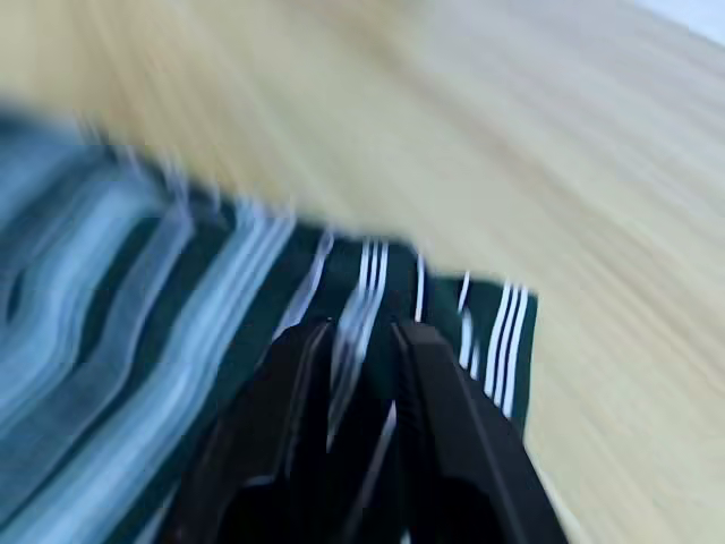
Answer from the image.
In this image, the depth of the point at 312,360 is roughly 7.2 cm.
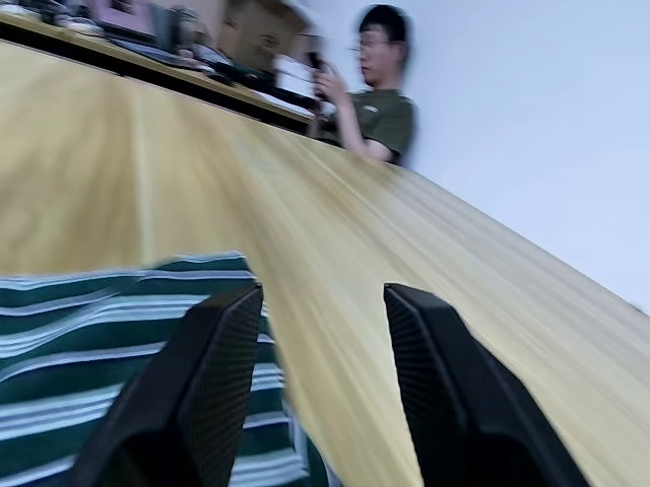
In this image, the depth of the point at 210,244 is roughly 25.6 cm.
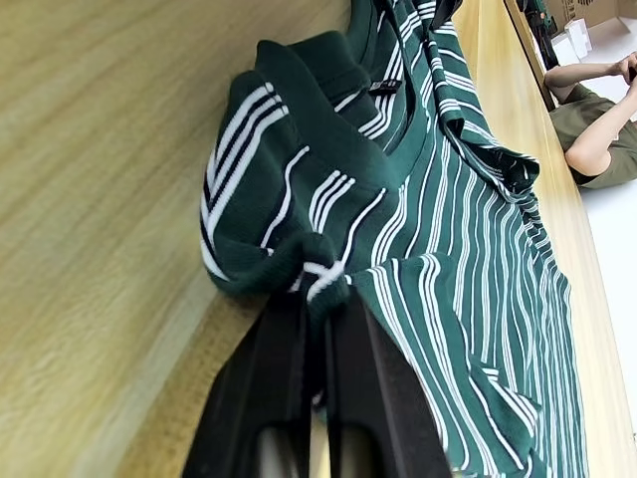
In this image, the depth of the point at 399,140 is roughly 16.3 cm.
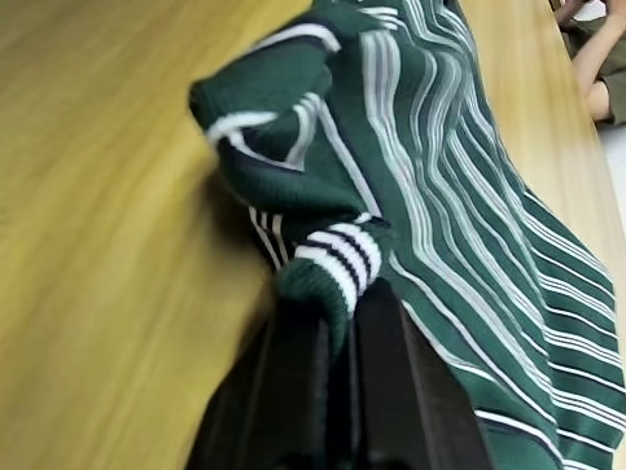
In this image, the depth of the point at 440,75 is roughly 16.0 cm.
